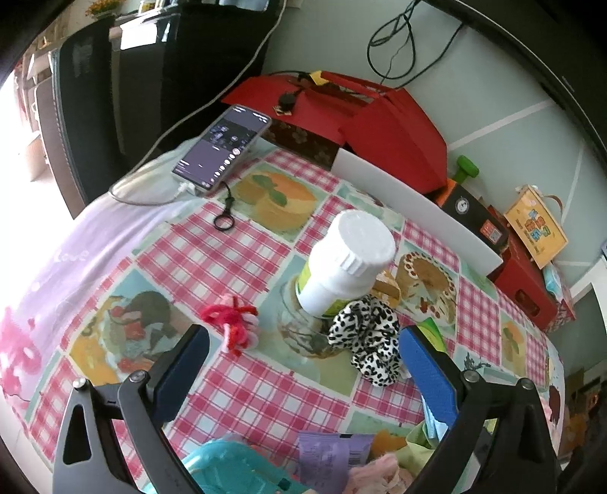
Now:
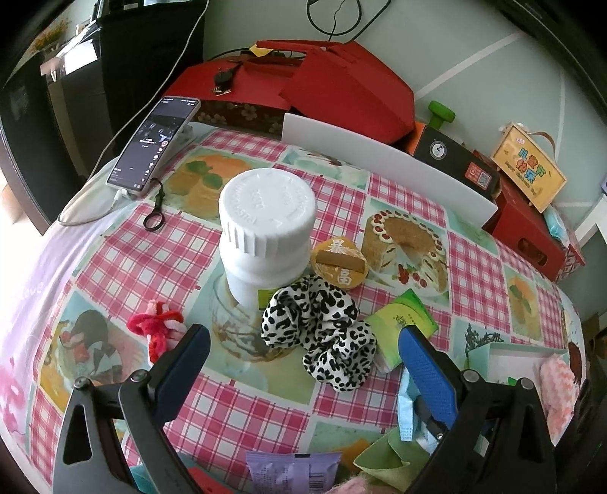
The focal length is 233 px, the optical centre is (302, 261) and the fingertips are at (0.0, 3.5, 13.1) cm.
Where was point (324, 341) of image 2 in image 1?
[372, 346]
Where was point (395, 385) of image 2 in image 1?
[411, 390]
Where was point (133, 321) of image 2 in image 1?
[210, 309]
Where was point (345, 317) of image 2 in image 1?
[392, 328]
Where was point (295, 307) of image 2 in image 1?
[360, 316]
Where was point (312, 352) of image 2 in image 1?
[360, 354]
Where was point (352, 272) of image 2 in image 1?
[390, 298]
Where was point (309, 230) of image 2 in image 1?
[390, 262]
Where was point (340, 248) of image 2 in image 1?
[382, 277]
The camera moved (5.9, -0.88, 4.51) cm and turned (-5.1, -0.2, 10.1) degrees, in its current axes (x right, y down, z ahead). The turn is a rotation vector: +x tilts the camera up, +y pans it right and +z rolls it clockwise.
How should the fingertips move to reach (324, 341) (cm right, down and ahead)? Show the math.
Match in image 1: (372, 346)
Lens distortion: too large to triangulate
Depth by eye ≈ 15.3 cm
Right of the camera ≈ 1.5 cm
Down from the camera ≈ 5.5 cm
Offset = (right, down, depth) - fingertips = (1.5, 5.5, 15.3) - (0.0, 3.5, 13.1) = (1.5, 2.0, 2.2) cm
Between the fingers? no
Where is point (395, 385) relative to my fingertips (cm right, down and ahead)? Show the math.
Match in image 1: (411, 390)
Lens distortion: too large to triangulate
Depth by eye ≈ 16.6 cm
Right of the camera ≈ 7.9 cm
Down from the camera ≈ 10.5 cm
Offset = (right, down, depth) - fingertips = (7.9, 10.5, 16.6) - (0.0, 3.5, 13.1) = (7.9, 7.0, 3.5) cm
Between the fingers? no
